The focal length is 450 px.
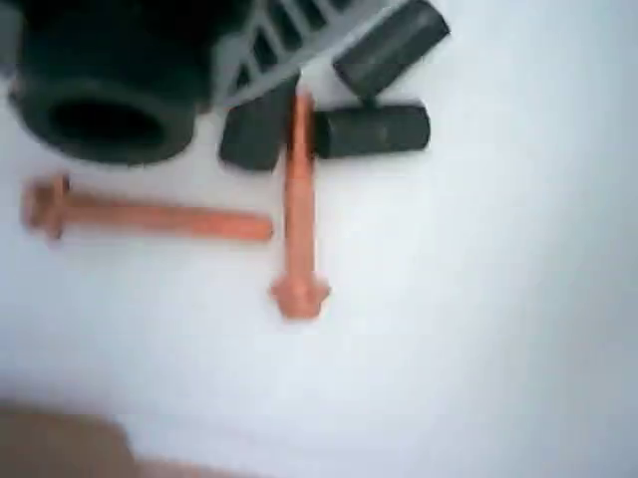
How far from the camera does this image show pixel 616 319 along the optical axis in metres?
0.233

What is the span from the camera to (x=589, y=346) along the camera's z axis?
232 mm

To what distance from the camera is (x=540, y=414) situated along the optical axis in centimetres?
22.8

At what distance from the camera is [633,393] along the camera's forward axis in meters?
0.225

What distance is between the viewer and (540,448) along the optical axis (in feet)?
0.728

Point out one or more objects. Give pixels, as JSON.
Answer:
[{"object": "black sleeve", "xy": [105, 112]}]

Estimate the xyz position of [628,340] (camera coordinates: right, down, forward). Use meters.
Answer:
(0.159, 0.055, 0.229)

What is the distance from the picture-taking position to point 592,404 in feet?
0.739

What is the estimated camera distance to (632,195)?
24.9cm

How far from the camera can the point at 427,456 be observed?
23.0 centimetres

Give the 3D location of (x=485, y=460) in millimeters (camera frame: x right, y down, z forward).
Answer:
(85, 113, 225)
